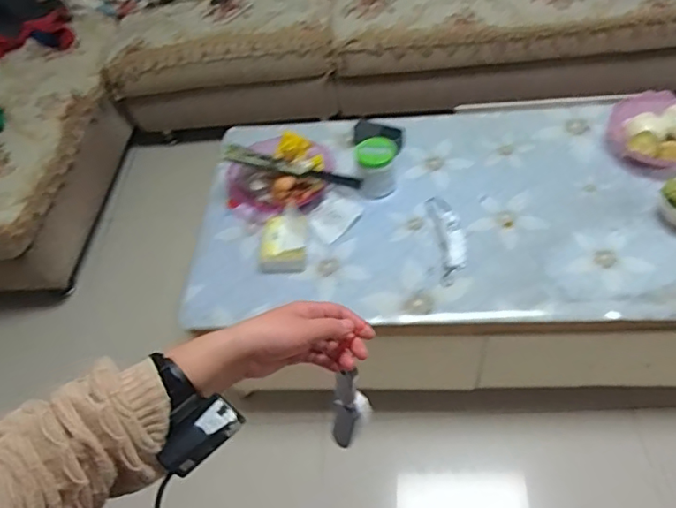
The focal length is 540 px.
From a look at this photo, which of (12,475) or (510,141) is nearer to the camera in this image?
(12,475)

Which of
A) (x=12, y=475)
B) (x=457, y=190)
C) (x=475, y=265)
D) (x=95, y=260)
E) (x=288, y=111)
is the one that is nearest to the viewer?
(x=12, y=475)

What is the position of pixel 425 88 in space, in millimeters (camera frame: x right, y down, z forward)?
(305, -565, 1888)

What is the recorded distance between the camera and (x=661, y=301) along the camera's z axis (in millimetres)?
1041

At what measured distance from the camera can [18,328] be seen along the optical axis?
5.639 ft

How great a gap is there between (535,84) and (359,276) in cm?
116.5

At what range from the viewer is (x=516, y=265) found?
3.738 feet

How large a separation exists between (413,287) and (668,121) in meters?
0.728

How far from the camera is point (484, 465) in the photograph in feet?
6.419

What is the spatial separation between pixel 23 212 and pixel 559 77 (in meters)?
1.706

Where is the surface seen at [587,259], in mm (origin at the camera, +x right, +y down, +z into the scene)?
(528, 13, 1127)

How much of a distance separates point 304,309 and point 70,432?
0.220 metres

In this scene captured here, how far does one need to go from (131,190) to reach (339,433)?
57.30 inches

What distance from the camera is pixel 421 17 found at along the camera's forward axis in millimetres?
1756

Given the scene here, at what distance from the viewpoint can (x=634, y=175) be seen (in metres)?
1.244

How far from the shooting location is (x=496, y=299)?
1.091 metres

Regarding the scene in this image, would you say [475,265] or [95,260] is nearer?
[475,265]

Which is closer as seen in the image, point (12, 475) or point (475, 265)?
point (12, 475)

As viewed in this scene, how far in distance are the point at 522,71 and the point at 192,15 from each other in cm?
113.0

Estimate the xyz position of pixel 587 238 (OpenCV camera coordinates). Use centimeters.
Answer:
(54.3, -3.1, 116.3)

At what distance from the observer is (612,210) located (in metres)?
1.199

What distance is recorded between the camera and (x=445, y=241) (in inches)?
46.68

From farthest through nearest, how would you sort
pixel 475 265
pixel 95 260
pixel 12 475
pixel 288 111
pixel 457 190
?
pixel 288 111 > pixel 95 260 > pixel 457 190 > pixel 475 265 > pixel 12 475
